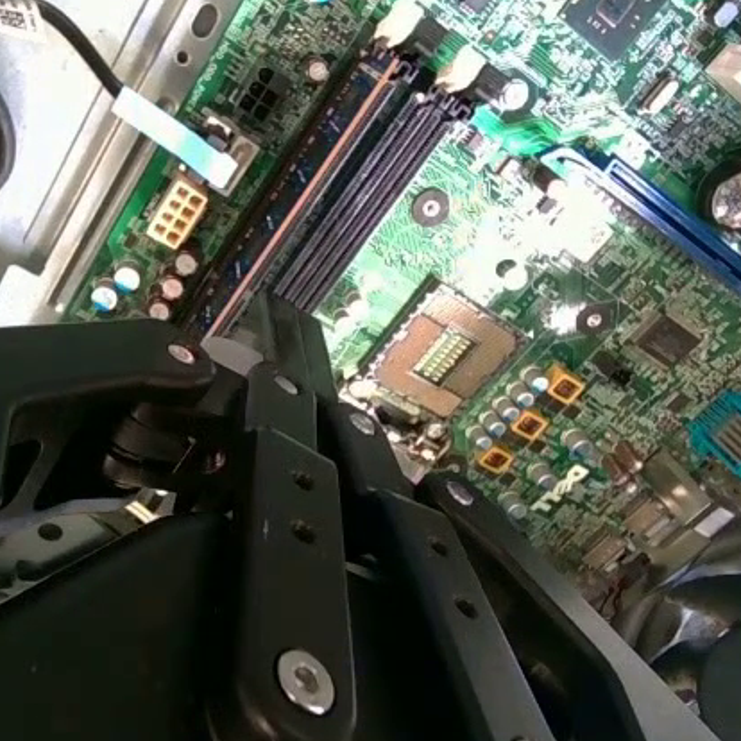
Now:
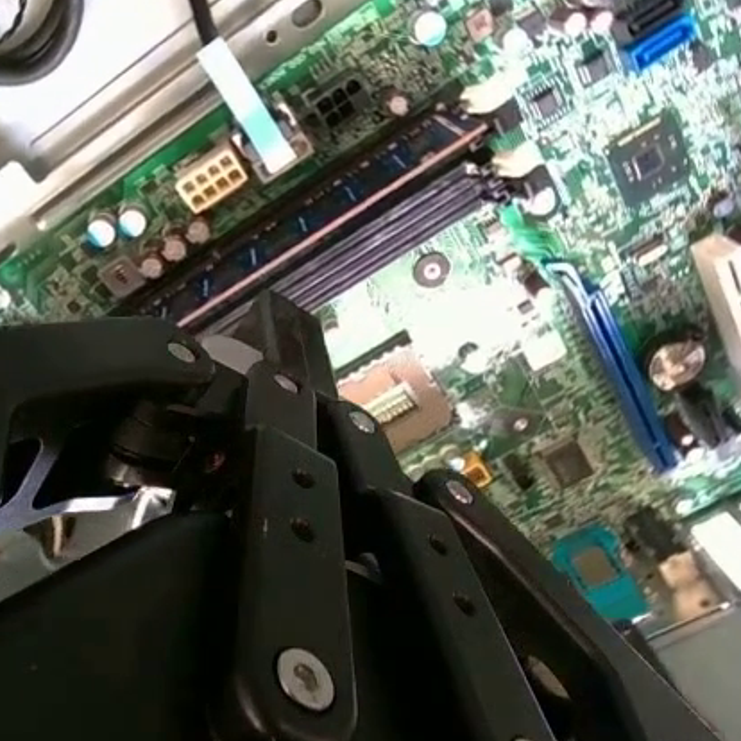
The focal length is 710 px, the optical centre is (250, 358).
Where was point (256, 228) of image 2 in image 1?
[238, 238]
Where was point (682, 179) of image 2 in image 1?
[664, 6]
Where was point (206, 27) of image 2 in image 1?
[111, 82]
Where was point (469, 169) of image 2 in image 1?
[420, 98]
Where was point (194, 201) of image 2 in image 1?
[169, 238]
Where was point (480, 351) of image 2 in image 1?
[518, 265]
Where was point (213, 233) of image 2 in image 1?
[204, 258]
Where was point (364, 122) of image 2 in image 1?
[299, 98]
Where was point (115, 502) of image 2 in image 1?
on the gripper
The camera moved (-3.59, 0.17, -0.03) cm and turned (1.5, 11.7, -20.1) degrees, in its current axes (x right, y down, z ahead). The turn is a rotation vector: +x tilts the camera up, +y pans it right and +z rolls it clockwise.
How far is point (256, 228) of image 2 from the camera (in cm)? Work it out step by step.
In image 1: (238, 238)
Lens distortion: small
Without the rotation = (238, 238) rotated by (-1.5, -11.7, 20.1) degrees = (134, 232)
Shift in x = 134 − 256 = -122 px
Pixels from centre = 134 − 250 = -116 px
Depth = (focal length × move right − pixels from centre × move ahead) ÷ shift = (710 × (-3.59) − (-116) × (-0.03)) ÷ (-122) = (-2548.9 − 3.48) ÷ (-122) = -2552.38 ÷ (-122) = 20.9 cm
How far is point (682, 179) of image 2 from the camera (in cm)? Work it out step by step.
In image 1: (664, 6)
Lens distortion: small
Without the rotation = (664, 6) rotated by (-1.5, -11.7, 20.1) degrees = (567, 184)
Shift in x = 567 − 682 = -115 px
Pixels from centre = 567 − 250 = 317 px
Depth = (focal length × move right − pixels from centre × move ahead) ÷ shift = (710 × (-3.59) − 317 × (-0.03)) ÷ (-115) = (-2548.9 − (-9.51)) ÷ (-115) = -2539.39 ÷ (-115) = 22.1 cm
